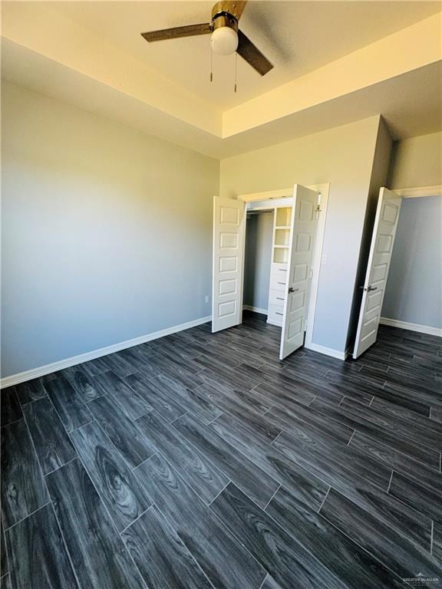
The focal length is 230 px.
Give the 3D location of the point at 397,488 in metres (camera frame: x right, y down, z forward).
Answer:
(1.16, 1.28, 1.54)

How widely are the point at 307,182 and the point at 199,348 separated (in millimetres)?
2737

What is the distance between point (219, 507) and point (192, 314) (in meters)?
2.97

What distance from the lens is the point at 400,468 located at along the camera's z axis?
5.52ft

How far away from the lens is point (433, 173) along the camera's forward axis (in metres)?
3.14

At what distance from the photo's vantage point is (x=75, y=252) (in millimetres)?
2699

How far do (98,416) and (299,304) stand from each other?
2634mm

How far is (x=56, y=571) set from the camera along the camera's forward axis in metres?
1.11

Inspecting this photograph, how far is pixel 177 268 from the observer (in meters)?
3.79

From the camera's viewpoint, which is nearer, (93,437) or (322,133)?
(93,437)

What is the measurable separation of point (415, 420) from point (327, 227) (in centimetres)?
227

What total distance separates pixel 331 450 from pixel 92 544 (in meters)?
1.64

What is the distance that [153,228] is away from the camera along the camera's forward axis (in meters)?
3.36

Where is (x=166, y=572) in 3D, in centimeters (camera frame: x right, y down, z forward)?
(-26, 133, 112)

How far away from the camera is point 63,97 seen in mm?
2363

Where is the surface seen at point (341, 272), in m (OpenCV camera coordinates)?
(1.56, -0.28, 3.04)

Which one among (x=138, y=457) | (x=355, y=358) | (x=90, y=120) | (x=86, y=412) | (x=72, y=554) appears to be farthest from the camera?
(x=355, y=358)

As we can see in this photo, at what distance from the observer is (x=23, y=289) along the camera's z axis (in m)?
2.41

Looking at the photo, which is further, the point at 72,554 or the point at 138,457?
the point at 138,457

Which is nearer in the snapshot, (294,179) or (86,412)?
(86,412)

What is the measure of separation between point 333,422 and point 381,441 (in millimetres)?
360

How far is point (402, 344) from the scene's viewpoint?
12.0ft

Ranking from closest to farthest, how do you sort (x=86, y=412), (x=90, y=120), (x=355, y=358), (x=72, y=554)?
(x=72, y=554) → (x=86, y=412) → (x=90, y=120) → (x=355, y=358)
